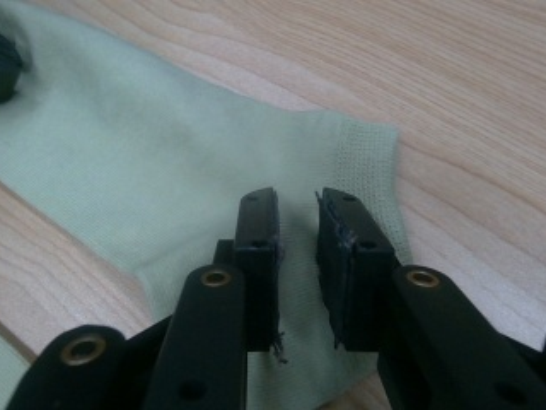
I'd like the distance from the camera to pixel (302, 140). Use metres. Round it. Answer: 0.11 metres.
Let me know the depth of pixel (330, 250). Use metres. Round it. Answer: 0.09 metres.
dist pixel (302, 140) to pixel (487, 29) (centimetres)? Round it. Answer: 10 centimetres.
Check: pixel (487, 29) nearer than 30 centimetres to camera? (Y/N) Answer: Y.
